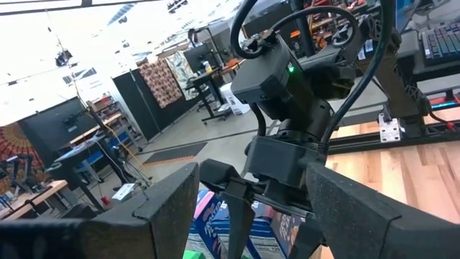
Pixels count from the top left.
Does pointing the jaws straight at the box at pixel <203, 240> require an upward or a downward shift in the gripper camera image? down
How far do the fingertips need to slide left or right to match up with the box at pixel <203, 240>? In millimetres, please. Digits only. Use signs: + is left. 52
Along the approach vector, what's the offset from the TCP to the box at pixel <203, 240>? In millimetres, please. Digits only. 167
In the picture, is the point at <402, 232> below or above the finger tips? below
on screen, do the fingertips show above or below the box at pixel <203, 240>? above
